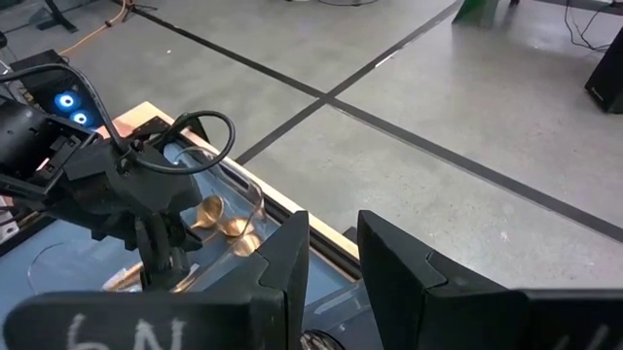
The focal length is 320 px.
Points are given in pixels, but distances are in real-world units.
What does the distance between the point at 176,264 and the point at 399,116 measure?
173.1cm

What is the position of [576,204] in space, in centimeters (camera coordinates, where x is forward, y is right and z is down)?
(137.2, 117.2, 14.3)

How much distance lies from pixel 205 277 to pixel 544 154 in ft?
5.79

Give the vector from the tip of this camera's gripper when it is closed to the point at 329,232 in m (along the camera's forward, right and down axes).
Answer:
(0.350, 0.018, 0.069)

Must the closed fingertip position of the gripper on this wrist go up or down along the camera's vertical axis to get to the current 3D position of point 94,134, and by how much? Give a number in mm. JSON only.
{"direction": "up", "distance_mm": 54}

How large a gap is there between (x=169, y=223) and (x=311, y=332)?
0.664 ft

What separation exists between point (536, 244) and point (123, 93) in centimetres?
273.1

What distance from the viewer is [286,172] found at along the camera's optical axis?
5.476ft

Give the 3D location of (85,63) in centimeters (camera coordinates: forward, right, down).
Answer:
(277.9, -199.1, -96.3)

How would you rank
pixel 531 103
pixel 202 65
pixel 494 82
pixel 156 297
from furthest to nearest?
pixel 202 65 → pixel 494 82 → pixel 531 103 → pixel 156 297

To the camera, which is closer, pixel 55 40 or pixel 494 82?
pixel 494 82

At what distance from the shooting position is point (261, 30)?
110.67 inches

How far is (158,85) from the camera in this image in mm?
2396

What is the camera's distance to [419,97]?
197.2 centimetres

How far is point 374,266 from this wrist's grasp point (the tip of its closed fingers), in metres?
0.02

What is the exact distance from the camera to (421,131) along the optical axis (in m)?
1.77

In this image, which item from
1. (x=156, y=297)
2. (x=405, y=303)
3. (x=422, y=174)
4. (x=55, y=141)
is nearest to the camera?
(x=156, y=297)

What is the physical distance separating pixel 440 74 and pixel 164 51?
2276 mm

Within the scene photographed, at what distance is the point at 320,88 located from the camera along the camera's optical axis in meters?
2.13

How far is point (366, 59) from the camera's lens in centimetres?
231.1

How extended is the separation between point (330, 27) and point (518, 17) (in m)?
1.49

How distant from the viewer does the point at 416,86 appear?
6.728 feet

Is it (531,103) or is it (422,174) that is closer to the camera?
(422,174)

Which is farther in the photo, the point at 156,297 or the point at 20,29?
the point at 20,29

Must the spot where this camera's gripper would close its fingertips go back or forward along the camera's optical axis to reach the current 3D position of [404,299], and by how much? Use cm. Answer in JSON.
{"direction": "back", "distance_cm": 3.9}

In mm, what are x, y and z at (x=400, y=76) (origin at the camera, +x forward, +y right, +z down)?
(2141, 616, -650)

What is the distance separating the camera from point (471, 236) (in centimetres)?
132.6
